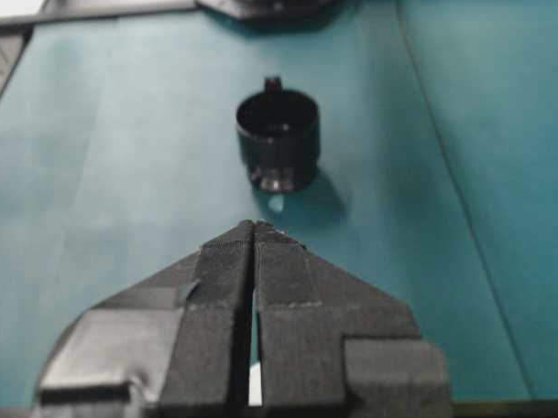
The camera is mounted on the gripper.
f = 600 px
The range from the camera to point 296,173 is 49.4 cm.
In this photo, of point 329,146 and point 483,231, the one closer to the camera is point 483,231.
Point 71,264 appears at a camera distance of 47.1 cm.
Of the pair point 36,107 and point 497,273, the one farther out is point 36,107.
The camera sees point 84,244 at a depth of 48.5 cm.
